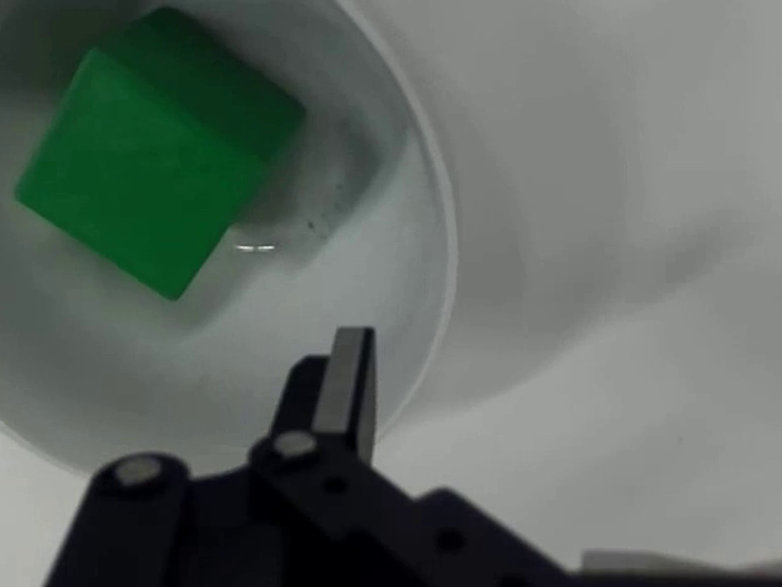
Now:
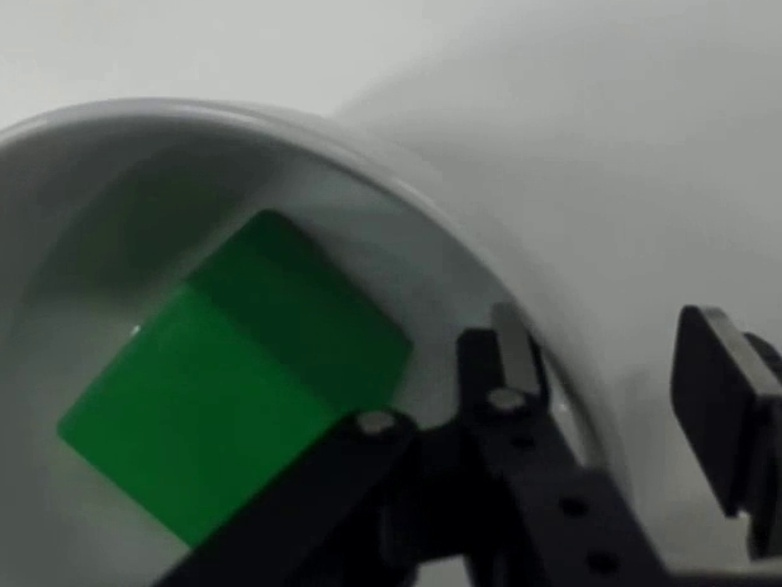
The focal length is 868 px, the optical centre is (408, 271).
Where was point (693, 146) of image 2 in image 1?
out of view
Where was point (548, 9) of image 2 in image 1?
out of view
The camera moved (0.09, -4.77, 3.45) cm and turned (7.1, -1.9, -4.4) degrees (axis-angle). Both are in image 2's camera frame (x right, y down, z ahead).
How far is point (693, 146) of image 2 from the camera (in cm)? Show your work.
Same point in image 1: out of view, so can't triangulate
Depth by eye: about 20.7 cm
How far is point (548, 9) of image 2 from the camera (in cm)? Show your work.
Same point in image 1: out of view, so can't triangulate
Depth by eye: about 20.9 cm
